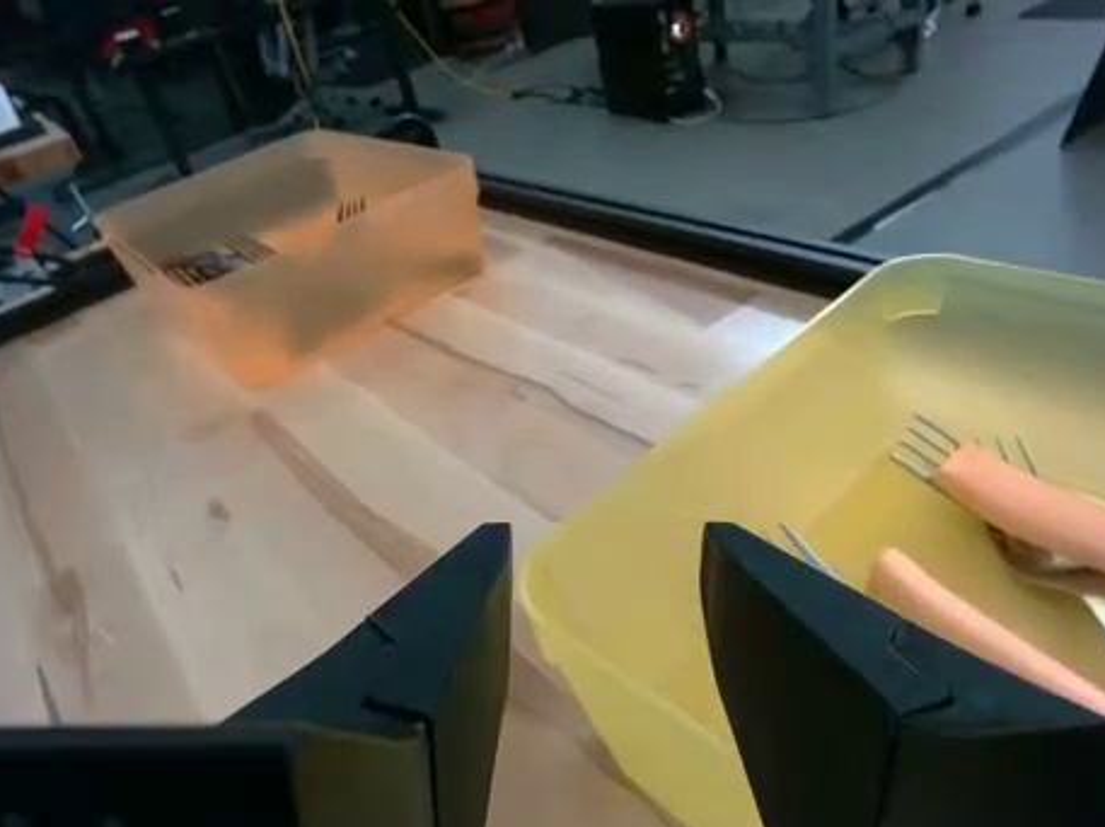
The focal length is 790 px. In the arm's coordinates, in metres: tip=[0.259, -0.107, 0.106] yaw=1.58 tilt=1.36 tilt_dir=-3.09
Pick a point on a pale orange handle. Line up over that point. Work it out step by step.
Pale orange handle: at (905, 588)
Going straight down, the gripper lands: below the picture
Offset right in the picture: about 0.065 m
Offset up in the picture: about 0.074 m
Picture right, in the arm's axes = (cos(yaw), sin(yaw)) = (cos(1.58), sin(1.58)) = (-0.009, 1.000)
Picture up, in the arm's axes = (-sin(yaw), cos(yaw)) = (-1.000, -0.009)
Move = offset right * picture right + offset up * picture up = 0.065 * (-0.009, 1.000) + 0.074 * (-1.000, -0.009) = (-0.075, 0.064) m
Target = tip + move = (0.259, -0.107) + (-0.075, 0.064) = (0.184, -0.043) m
Length of the move = sqrt((-0.075)^2 + 0.064^2) = 0.099 m
Lined up already (within 0.02 m)? 0.099 >= 0.02, so no
